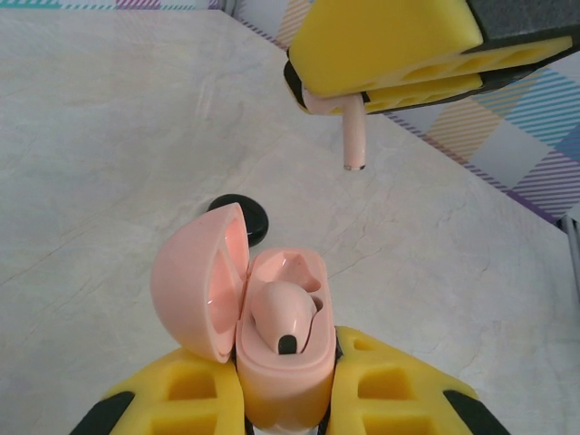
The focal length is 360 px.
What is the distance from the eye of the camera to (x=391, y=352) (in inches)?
2.84

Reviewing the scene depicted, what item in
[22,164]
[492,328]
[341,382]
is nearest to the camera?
[341,382]

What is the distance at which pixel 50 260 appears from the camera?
214 mm

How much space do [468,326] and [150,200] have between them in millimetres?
287

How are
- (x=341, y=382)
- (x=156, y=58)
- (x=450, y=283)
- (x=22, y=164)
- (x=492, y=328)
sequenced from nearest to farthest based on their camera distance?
(x=341, y=382)
(x=22, y=164)
(x=492, y=328)
(x=450, y=283)
(x=156, y=58)

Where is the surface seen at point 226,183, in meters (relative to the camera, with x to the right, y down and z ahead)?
(-0.053, -0.032, 0.323)

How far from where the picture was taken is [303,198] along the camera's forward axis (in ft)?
1.154

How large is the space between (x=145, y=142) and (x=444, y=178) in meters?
0.403

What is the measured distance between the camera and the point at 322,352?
2.58 inches

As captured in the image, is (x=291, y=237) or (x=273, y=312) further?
(x=291, y=237)

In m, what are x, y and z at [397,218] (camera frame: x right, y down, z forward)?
(0.122, 0.000, 0.387)

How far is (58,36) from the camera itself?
1.294 ft

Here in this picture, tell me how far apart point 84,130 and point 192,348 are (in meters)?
0.303

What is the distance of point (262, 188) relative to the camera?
33.8 cm

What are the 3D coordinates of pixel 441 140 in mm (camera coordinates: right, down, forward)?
(283, -140, 638)

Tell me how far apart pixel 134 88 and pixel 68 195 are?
0.578ft

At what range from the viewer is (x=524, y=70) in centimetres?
11.3

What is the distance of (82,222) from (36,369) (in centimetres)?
9.9

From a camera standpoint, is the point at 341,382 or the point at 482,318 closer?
the point at 341,382

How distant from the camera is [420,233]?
386 millimetres

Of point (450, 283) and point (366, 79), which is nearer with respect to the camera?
point (366, 79)

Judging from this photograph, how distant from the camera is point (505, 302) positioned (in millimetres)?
353

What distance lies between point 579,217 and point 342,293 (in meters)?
0.537
